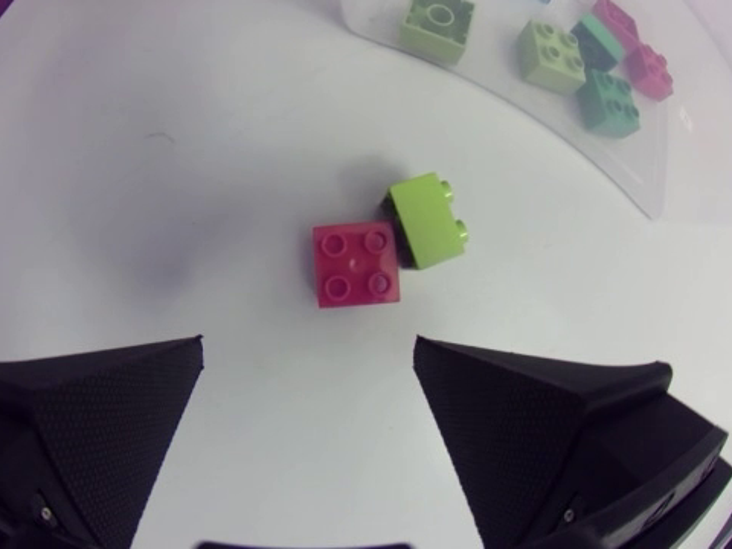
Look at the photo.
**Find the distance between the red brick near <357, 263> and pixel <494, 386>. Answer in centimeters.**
7.5

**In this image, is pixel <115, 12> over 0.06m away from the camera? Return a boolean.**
True

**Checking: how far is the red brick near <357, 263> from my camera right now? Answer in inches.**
5.1

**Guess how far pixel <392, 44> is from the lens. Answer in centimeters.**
14.8

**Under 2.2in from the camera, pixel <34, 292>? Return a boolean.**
False

